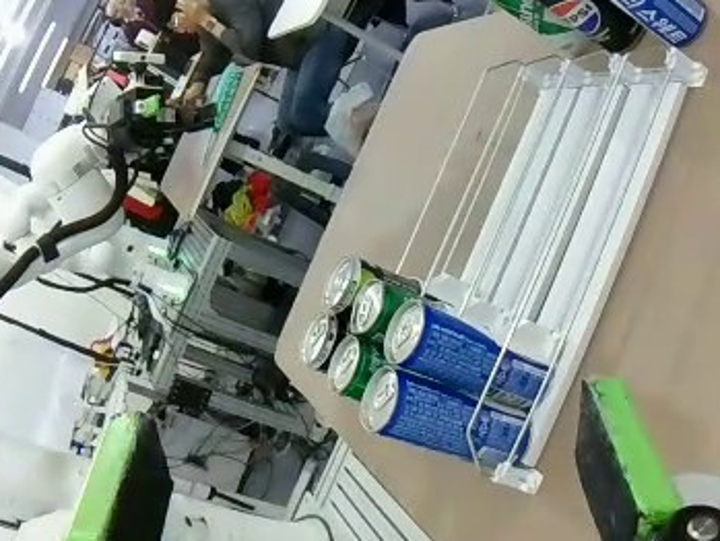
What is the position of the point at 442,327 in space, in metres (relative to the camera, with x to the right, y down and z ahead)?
(0.060, 0.042, 0.551)

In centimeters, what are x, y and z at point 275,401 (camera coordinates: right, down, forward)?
(-32.6, 50.3, 285.4)

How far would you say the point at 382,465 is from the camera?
792mm

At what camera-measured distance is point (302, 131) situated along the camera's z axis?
3.277 metres

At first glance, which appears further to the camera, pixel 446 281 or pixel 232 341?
pixel 232 341

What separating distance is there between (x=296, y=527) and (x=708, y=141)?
83.9cm

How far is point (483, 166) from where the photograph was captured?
840mm

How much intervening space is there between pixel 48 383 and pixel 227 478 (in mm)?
913

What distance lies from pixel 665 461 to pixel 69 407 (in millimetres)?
2930

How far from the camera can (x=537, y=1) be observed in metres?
0.658

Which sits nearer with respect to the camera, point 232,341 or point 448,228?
point 448,228

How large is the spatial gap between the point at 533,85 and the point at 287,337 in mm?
589

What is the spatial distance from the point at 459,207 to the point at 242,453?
109.66 inches

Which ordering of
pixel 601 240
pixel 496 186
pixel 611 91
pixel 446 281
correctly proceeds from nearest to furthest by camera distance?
pixel 601 240, pixel 611 91, pixel 446 281, pixel 496 186

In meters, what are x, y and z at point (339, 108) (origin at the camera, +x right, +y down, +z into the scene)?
(-0.071, -0.534, 2.455)

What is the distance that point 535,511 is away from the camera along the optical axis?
0.567 meters

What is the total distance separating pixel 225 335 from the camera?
102.83 inches

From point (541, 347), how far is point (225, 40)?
234.5 cm

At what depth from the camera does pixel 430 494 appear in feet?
2.298

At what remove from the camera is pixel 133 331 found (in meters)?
2.877

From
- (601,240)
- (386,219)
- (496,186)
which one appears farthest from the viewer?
(386,219)

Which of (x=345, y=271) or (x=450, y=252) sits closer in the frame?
(x=345, y=271)

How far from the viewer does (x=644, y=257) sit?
563 mm
